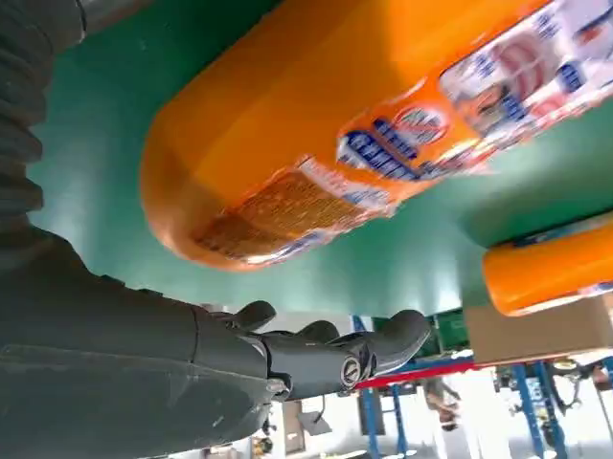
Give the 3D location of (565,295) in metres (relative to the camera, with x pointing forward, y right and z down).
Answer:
(0.392, 0.254, 0.064)

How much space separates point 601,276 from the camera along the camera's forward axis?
364 millimetres

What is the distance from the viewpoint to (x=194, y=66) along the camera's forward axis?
0.551 ft

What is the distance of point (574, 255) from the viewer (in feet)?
1.236

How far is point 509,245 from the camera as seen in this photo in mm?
434

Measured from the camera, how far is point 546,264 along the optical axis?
0.393 m

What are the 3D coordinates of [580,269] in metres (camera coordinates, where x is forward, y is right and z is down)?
(0.371, 0.255, 0.037)

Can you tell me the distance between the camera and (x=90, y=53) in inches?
6.21

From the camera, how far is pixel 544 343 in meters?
0.717

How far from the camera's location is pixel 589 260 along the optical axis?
36.6 centimetres

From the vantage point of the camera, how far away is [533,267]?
1.319 ft
